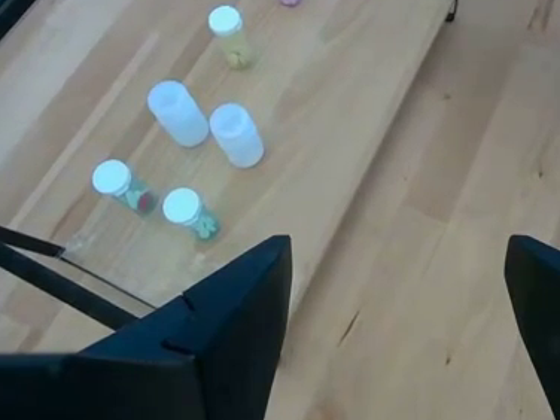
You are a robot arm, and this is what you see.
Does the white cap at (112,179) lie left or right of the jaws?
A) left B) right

A)

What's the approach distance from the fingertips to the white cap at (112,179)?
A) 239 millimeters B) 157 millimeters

A)

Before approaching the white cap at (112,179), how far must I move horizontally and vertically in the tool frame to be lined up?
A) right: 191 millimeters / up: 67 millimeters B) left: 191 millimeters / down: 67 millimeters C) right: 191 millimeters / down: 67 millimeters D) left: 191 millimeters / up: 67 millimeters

B)

